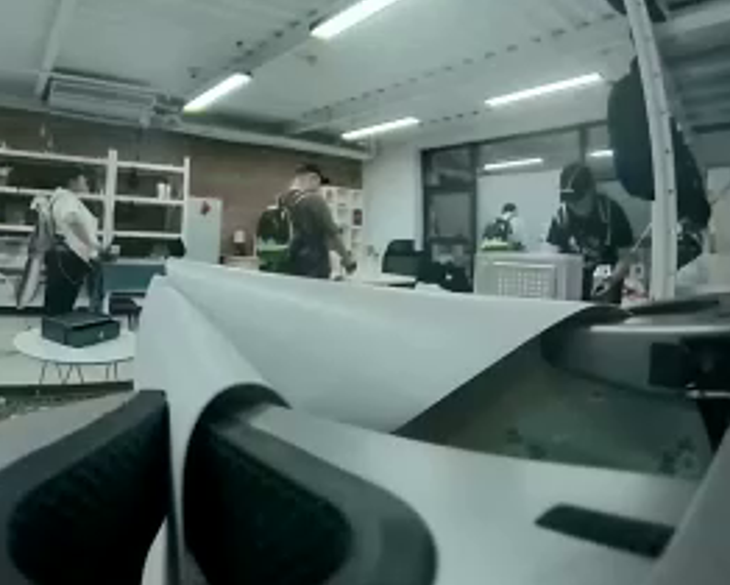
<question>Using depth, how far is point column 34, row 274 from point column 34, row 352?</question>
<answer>2.01 m</answer>
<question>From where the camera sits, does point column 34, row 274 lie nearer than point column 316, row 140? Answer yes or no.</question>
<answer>yes</answer>
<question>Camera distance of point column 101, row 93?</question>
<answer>3.67 m</answer>
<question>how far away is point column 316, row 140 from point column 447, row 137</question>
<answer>2.00 m</answer>
